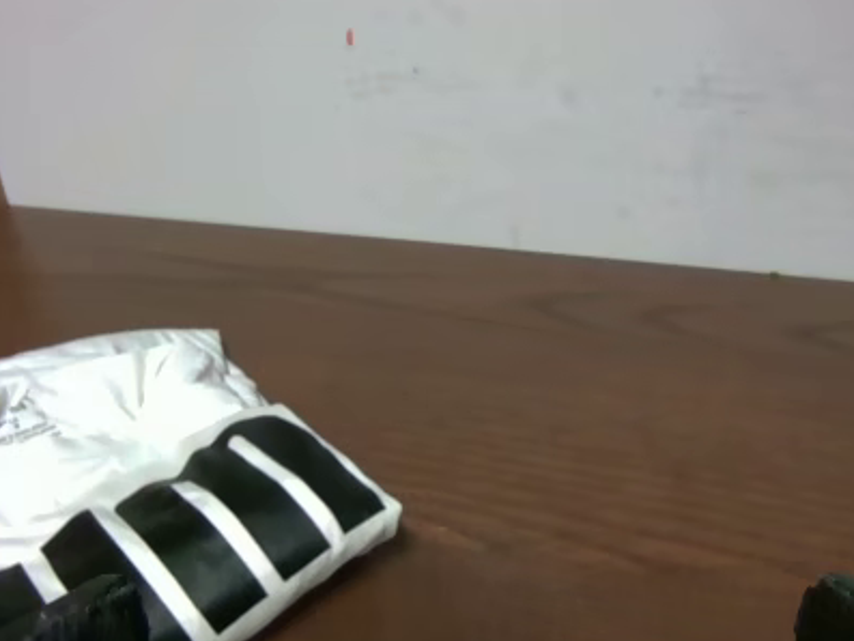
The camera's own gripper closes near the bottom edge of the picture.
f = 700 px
Please say if the garment at pixel (106, 459) is on the left or right of the tool.
Left

depth of the garment at pixel (106, 459)
Report lengths in inches. A rough figure will do.
12 in

